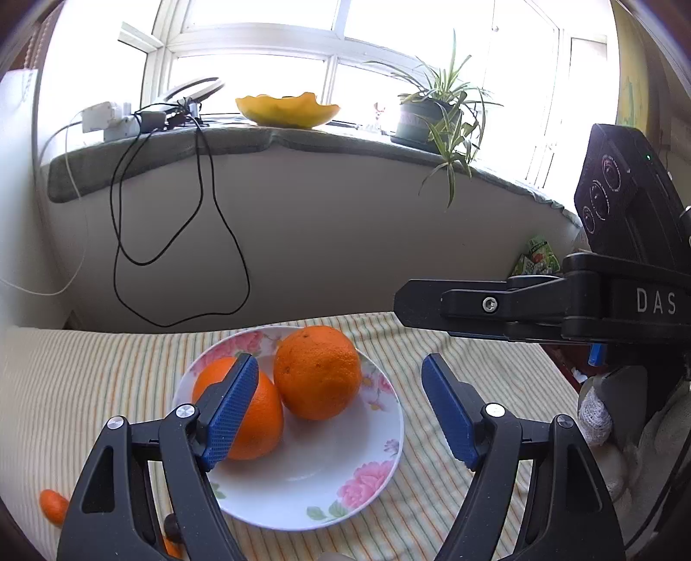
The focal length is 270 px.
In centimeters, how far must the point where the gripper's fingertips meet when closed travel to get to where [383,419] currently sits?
10.0

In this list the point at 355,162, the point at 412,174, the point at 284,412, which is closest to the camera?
the point at 284,412

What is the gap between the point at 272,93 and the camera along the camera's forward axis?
873 mm

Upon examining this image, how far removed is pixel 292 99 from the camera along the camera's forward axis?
0.32m

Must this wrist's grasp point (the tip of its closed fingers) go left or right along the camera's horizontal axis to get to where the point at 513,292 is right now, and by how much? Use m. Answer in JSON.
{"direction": "right", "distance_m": 0.052}

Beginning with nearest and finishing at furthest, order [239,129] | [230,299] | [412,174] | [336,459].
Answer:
[336,459], [239,129], [412,174], [230,299]

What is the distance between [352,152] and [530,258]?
620 millimetres

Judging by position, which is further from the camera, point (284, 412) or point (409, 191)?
point (409, 191)

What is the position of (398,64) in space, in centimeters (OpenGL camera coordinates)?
(26.2, 100.1, -86.5)

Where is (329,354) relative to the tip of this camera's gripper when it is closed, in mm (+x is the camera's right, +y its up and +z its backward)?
(-7, -12, -47)

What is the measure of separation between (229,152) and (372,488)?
1.376 ft

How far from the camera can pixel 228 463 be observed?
0.483 feet

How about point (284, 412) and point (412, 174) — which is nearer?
point (284, 412)

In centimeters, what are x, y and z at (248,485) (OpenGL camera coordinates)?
(-6.3, -13.7, -13.6)

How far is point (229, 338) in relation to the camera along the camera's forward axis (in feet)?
0.73

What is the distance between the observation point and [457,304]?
8.2 centimetres

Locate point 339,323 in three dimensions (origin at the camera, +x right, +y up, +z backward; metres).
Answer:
(-0.001, -0.043, -0.309)

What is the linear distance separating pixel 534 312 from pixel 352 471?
169mm

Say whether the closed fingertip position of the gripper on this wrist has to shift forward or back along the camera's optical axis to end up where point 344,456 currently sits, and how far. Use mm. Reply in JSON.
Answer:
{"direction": "forward", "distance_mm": 43}

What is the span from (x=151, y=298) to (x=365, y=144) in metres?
0.47

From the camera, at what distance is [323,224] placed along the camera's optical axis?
44.8 cm

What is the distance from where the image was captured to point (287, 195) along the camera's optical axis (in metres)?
0.40

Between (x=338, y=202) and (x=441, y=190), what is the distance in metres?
0.21

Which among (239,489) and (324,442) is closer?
(239,489)

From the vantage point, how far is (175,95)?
1.828 ft

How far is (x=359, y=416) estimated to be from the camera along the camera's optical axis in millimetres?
201

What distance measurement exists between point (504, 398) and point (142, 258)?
57.3 cm
